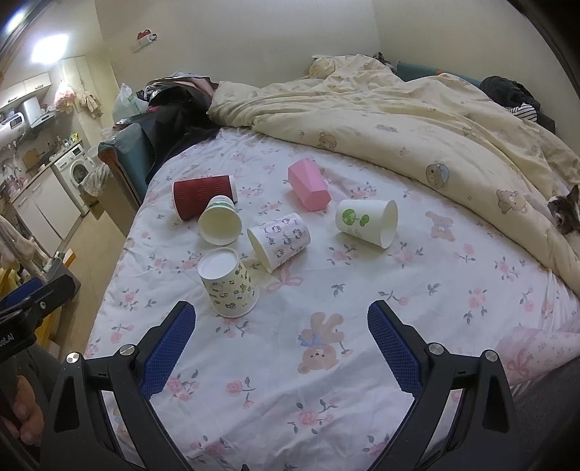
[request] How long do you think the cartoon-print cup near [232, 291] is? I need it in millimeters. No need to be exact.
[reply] 92 mm
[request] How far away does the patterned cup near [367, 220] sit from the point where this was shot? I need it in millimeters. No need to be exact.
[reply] 285 mm
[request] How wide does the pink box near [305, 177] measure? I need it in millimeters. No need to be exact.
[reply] 56 mm
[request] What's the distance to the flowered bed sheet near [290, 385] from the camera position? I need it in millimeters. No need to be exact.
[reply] 197 mm
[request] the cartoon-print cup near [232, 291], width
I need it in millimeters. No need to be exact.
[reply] 56 mm
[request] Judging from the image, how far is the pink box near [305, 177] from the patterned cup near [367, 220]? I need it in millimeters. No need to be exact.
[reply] 158 mm
